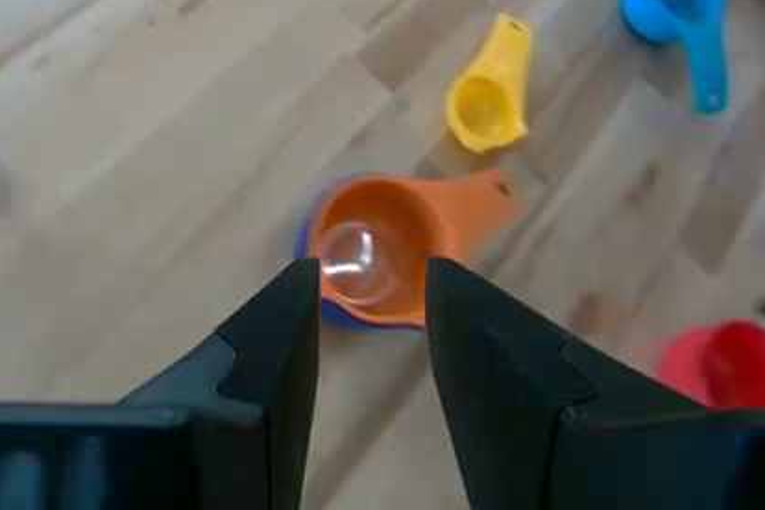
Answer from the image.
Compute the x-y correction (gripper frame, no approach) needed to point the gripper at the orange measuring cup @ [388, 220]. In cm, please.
2.7 right, 9.0 down

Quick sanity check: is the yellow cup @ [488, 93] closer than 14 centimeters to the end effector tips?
no

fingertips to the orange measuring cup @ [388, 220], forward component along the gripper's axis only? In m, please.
0.236

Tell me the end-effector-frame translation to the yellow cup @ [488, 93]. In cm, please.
10.3 right, 2.9 down, 32.0 forward

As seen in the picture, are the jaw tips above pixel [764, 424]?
yes

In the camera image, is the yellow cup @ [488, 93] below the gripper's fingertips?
no

